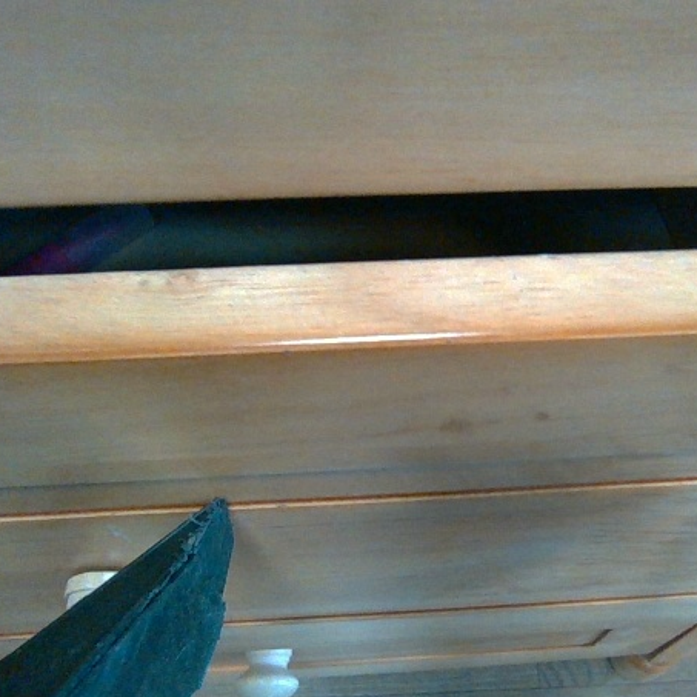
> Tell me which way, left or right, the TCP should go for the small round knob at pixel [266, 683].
Left.
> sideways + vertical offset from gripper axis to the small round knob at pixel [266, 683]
68 mm to the left, then 149 mm down.
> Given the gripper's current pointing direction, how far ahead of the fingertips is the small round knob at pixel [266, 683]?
67 mm.
